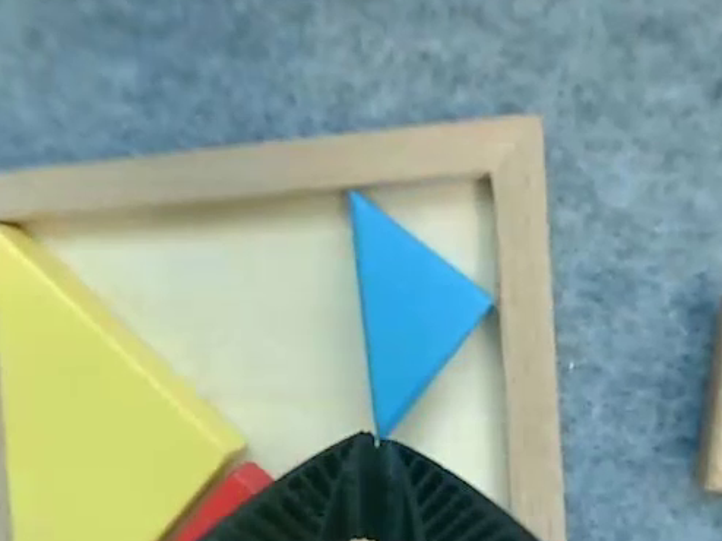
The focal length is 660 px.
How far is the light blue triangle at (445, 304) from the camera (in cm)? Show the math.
Physical size ≈ 2.4 cm
Opposite edges: (363, 314), (491, 300)
Size in pixels = √((491 − 363)² + (314 − 300)²) = 129 px
Distance = focal length × physical size ÷ size in pixels = 660 × 2.4 ÷ 129 = 12.3 cm
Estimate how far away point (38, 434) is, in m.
0.134
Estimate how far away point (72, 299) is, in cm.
13.3
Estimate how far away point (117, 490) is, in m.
0.132
